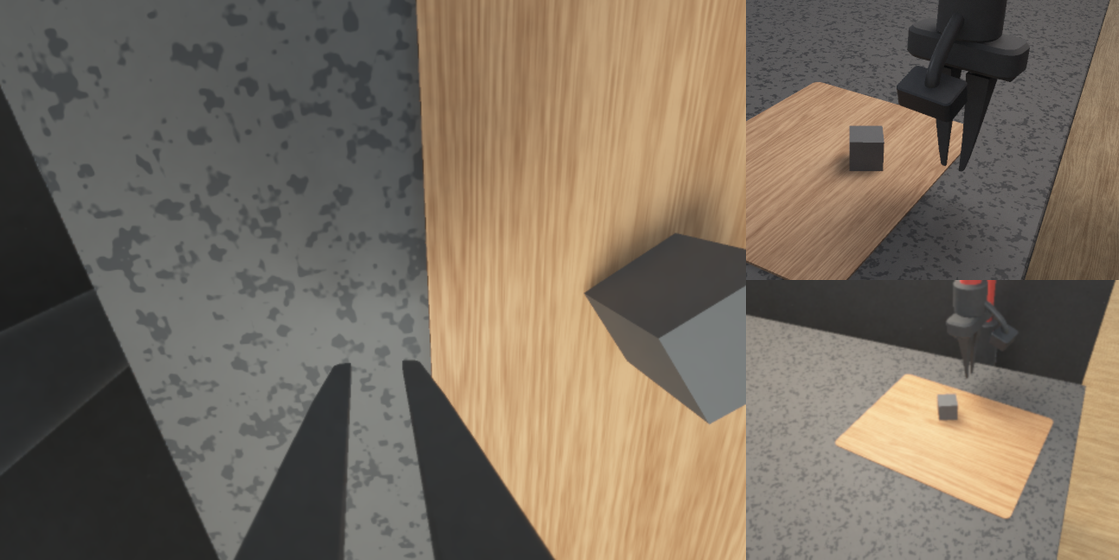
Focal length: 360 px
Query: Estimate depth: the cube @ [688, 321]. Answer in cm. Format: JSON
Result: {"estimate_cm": 10.8}
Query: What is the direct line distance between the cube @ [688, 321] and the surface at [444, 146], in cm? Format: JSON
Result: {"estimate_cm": 9.3}
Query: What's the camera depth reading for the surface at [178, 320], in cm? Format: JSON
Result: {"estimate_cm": 15.1}
